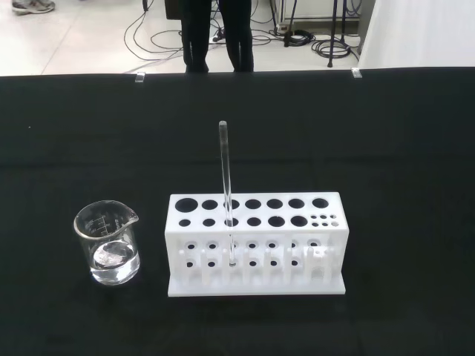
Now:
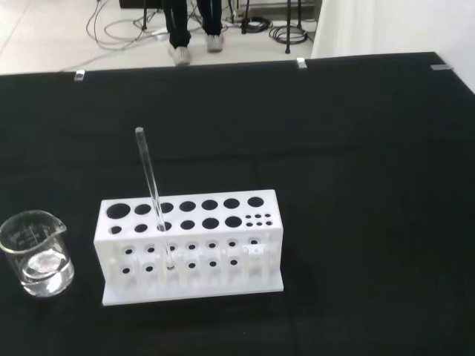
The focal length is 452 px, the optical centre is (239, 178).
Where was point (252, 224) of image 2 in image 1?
[318, 224]
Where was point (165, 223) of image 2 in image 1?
[233, 219]
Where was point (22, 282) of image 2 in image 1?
[92, 269]
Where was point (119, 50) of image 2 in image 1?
[163, 60]
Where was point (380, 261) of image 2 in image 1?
[444, 270]
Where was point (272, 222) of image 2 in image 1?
[337, 224]
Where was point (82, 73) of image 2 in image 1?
[142, 75]
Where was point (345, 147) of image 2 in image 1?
[404, 156]
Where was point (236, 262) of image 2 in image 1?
[296, 262]
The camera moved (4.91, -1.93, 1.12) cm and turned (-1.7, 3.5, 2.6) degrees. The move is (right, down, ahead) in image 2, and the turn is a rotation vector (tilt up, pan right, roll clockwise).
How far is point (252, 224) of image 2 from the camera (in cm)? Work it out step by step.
In image 1: (318, 224)
Lens distortion: small
With the camera's turn undone = (318, 224) rotated by (1.7, -3.5, -2.6) degrees = (291, 207)
Parallax in x = 291 - 252 = 39 px
Pixels from centre = 291 - 239 = 52 px
Depth = (focal length * move right - pixels from centre * move ahead) / parallax = (452 * 4.91 - 52 * 1.12) / 39 = (2219.32 - 58.24) / 39 = 2161.08 / 39 = 55.4 cm
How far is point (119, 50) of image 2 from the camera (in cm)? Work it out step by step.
In image 1: (163, 60)
Lens distortion: small
With the camera's turn undone = (163, 60) rotated by (1.7, -3.5, -2.6) degrees = (128, 48)
Parallax in x = 128 - 119 = 9 px, too small to triangulate
Depth ~ 261.6 cm
